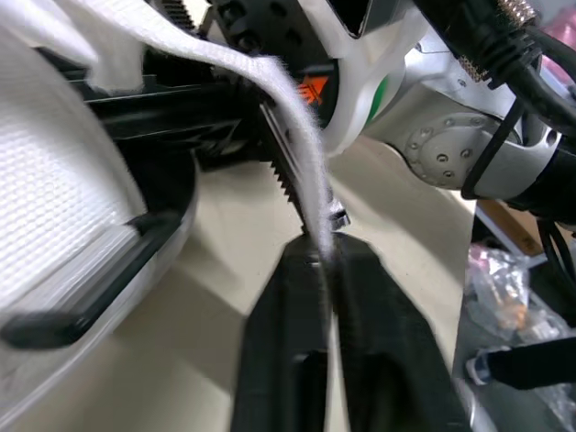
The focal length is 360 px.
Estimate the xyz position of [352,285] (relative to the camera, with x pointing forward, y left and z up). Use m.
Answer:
(0.070, -0.012, -0.013)

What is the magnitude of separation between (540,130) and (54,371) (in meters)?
0.205

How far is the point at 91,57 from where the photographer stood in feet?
0.220

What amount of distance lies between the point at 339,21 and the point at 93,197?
77 mm

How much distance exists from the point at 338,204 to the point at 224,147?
51 mm

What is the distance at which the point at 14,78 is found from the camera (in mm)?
64

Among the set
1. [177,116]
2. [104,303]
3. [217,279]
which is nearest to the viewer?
[104,303]

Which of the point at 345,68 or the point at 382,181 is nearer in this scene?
the point at 345,68

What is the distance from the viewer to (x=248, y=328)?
6.5cm

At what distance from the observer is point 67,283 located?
0.210 ft

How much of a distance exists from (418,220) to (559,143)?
0.268 ft

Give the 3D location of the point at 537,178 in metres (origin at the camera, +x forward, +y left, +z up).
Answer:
(0.177, -0.125, 0.019)

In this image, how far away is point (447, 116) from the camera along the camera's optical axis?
16.7 cm

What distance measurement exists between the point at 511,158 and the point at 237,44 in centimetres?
13.8

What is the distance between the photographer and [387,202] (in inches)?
8.50

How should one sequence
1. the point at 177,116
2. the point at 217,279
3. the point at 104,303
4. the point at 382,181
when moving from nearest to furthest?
the point at 104,303
the point at 177,116
the point at 217,279
the point at 382,181

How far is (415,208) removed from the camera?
8.97 inches

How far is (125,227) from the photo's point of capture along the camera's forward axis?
0.077 meters

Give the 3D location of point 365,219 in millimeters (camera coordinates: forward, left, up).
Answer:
(196, -42, -2)

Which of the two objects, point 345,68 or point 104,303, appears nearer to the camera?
point 104,303

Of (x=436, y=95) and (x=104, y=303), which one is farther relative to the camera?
(x=436, y=95)

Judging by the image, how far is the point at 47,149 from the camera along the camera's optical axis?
69 millimetres

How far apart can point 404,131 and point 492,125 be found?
0.039 meters
